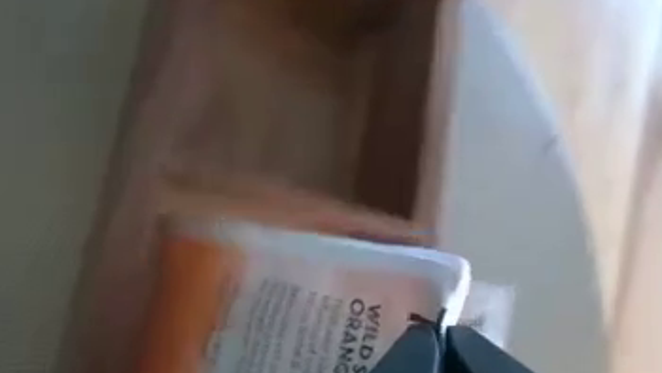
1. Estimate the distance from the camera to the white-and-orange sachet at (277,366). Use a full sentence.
Measured from the camera, the white-and-orange sachet at (277,366) is 0.114 m away.
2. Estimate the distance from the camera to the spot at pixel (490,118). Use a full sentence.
Measured from the camera, the spot at pixel (490,118) is 0.244 m away.
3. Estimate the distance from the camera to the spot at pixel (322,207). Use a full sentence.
Measured from the camera, the spot at pixel (322,207) is 0.149 m away.
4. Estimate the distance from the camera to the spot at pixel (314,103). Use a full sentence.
Measured from the camera, the spot at pixel (314,103) is 0.203 m away.
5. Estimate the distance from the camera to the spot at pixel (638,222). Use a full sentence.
Measured from the camera, the spot at pixel (638,222) is 0.274 m away.
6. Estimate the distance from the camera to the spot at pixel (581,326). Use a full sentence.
Measured from the camera, the spot at pixel (581,326) is 0.244 m away.
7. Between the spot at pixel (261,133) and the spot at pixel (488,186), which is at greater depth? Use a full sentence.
In this photo, of the spot at pixel (261,133) and the spot at pixel (488,186), the more distant one is the spot at pixel (488,186).
